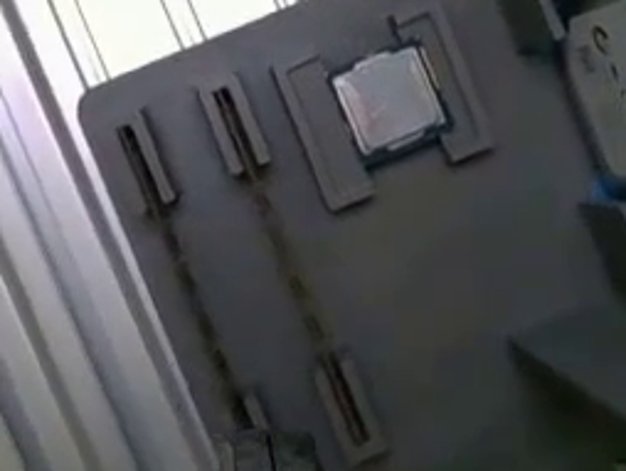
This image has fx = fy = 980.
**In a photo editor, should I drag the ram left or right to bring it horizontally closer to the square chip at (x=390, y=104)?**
right

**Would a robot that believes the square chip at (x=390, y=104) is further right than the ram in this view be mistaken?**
no

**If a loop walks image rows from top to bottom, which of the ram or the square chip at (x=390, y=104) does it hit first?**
the square chip

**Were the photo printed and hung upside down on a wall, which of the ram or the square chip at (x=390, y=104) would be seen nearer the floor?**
the square chip

